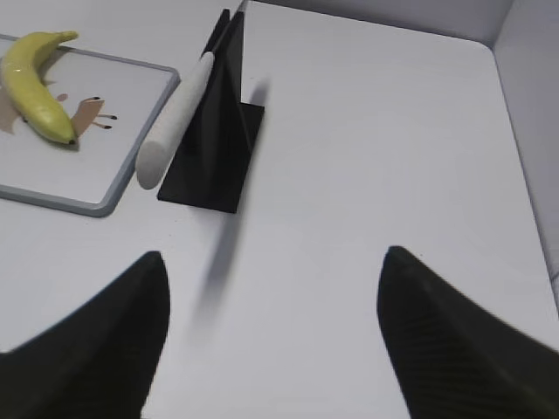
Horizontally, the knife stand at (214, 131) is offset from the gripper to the left.
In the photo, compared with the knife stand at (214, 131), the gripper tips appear lower.
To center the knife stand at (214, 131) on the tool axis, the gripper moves 2.0 inches left and 1.4 inches down.
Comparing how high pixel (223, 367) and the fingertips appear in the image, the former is lower.
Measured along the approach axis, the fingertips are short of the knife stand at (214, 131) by 10.8 inches.
